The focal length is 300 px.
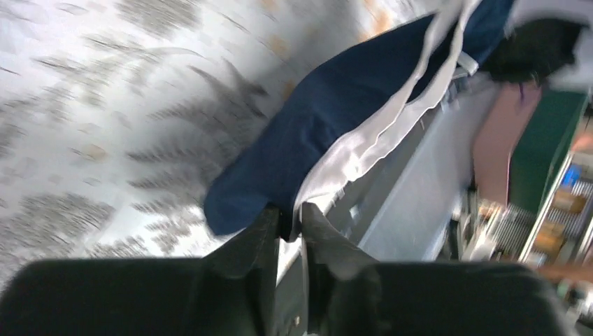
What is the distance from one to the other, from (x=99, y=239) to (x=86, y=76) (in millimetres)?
103

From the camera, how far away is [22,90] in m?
0.15

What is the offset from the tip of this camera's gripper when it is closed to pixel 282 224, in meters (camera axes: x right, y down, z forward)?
(-0.004, 0.004, -0.018)

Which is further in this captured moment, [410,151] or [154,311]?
[410,151]

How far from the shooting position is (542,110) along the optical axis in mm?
674

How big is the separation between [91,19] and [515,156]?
31.12 inches

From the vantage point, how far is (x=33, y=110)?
15.5cm

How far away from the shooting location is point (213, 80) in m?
0.22

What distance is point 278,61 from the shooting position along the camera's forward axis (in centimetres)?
25.5

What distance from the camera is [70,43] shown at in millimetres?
157

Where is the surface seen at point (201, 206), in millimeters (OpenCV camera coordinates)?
(-79, 29, 245)

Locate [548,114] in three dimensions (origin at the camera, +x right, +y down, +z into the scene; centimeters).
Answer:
(55.8, -12.6, 66.2)

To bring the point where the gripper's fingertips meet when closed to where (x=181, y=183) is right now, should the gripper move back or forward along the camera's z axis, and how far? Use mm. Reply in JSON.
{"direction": "forward", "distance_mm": 78}

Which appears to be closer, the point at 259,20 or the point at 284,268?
the point at 259,20

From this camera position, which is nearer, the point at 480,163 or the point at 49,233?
the point at 49,233

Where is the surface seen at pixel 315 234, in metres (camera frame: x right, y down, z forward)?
(0.006, 0.020, 0.097)

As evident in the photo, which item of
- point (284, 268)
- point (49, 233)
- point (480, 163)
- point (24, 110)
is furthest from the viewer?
point (480, 163)

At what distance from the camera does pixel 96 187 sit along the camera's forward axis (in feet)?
0.61

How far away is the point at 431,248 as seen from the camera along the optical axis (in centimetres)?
75.9

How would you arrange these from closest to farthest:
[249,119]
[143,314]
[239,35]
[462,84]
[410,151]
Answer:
1. [143,314]
2. [239,35]
3. [249,119]
4. [410,151]
5. [462,84]

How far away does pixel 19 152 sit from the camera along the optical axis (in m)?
0.16

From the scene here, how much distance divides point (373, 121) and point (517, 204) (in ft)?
2.81

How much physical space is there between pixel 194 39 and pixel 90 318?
0.676 ft

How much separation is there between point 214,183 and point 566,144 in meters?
0.78

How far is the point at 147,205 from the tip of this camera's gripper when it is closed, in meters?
0.12

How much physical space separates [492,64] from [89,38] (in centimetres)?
47.1

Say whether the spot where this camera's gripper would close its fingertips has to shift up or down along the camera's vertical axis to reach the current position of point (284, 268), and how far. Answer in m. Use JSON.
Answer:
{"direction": "down", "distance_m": 0.094}
